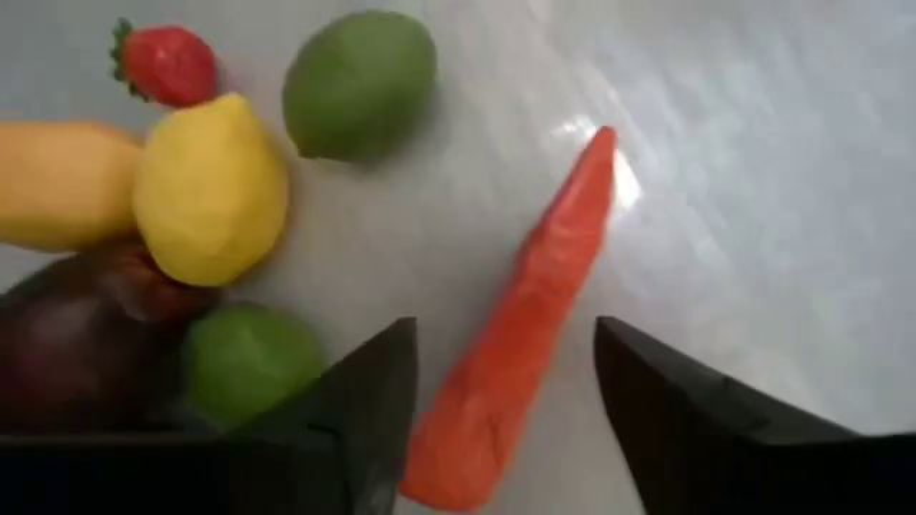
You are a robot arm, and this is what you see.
Q: Assuming grippers parked at each side edge of the image and the closer one picks things up, will the right gripper pick up the lemon?
A: no
Q: If a divider is placed between the lemon and the orange carrot, on which side of it in the image does the orange carrot end up, right or left?
A: right
Q: Starting at the orange carrot in the picture, which horizontal direction leads toward the strawberry at pixel [168, 62], left or right?
A: left
Q: Starting from the middle of the photo, should the arm slide right or left to avoid the strawberry at pixel [168, 62]?
A: right
Q: Viewed upside down, would the lemon look higher in the photo than the orange carrot?
A: no
